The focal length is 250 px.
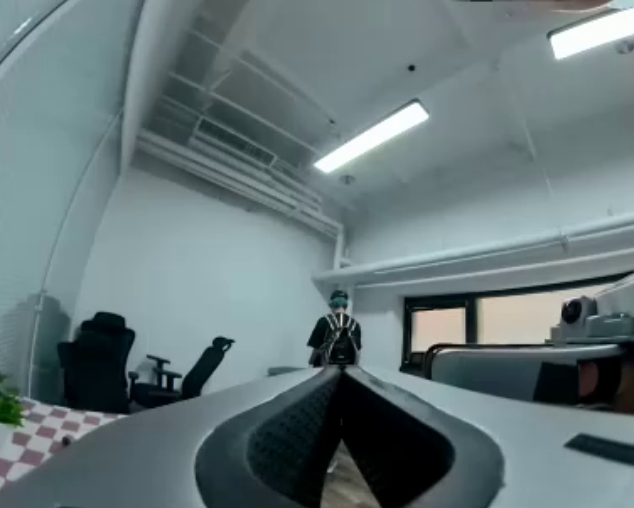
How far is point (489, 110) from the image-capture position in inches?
75.30

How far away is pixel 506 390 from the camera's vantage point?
9.8 centimetres

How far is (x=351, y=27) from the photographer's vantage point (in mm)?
1608

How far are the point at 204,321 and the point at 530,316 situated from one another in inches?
138.80

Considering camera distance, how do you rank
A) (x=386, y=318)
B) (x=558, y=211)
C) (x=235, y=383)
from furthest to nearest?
1. (x=386, y=318)
2. (x=235, y=383)
3. (x=558, y=211)

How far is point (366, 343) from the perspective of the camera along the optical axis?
3.382 m

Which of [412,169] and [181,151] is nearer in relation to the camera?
[181,151]

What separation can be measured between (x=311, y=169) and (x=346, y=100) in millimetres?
1115

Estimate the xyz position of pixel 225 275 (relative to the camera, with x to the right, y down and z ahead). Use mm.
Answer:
(-1098, 266, 2955)

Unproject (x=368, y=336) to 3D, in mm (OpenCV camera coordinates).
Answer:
(704, 1160, 3399)

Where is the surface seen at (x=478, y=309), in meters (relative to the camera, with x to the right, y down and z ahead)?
(1.835, 0.662, 2.553)

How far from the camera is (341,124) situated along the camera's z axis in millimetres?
2607

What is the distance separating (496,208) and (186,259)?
3438mm

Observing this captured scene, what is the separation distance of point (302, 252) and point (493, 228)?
2.530 metres

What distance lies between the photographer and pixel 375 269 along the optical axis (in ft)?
9.451

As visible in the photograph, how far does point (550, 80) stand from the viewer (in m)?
1.399

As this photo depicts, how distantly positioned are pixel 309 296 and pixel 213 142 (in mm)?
2397

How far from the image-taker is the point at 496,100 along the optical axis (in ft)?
5.851

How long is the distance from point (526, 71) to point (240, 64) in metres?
2.635

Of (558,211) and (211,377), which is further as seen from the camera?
(211,377)

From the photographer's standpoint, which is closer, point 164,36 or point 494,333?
point 164,36

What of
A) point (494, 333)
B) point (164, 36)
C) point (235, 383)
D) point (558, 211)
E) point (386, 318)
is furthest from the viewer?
point (386, 318)

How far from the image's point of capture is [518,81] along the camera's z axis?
154.6cm
